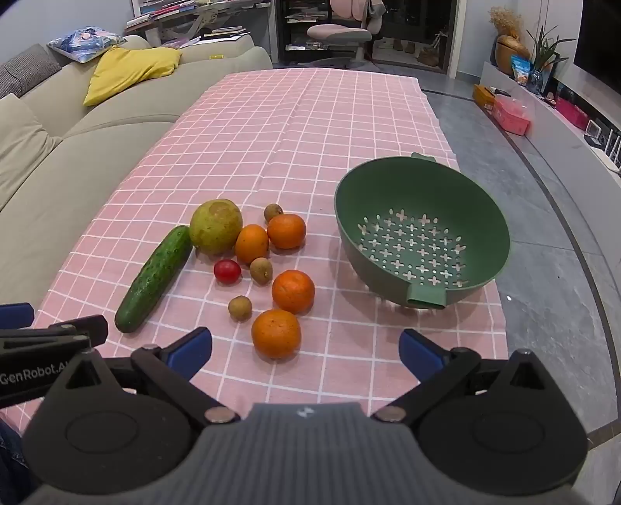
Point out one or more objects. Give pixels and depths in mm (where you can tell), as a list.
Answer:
- tabletop (294, 128): 547 mm
- cucumber (155, 278): 297 mm
- small brown fruit (273, 213)
- big green-yellow fruit (215, 226): 311 mm

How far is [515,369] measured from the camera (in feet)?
0.217

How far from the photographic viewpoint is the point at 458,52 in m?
1.927

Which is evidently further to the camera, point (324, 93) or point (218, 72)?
point (218, 72)

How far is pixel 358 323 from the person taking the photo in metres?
0.291

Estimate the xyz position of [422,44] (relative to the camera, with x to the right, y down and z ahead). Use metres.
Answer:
(1.506, -2.816, 2.774)

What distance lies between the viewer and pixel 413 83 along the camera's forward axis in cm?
77.1

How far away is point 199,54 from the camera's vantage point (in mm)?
1143

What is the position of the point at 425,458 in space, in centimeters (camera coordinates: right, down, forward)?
(2.2, 3.6, 4.1)

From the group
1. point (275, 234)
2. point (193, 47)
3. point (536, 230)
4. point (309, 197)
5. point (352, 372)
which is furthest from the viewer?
point (193, 47)

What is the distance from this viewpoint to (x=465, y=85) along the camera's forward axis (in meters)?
2.031

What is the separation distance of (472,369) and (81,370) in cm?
12.0

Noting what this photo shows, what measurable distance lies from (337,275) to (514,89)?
226.8cm

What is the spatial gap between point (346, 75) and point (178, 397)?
98.7cm

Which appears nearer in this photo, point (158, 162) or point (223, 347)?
point (223, 347)

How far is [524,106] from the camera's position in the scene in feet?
4.445

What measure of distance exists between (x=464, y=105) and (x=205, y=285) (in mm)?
2211

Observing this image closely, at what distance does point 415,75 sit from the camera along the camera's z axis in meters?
2.098
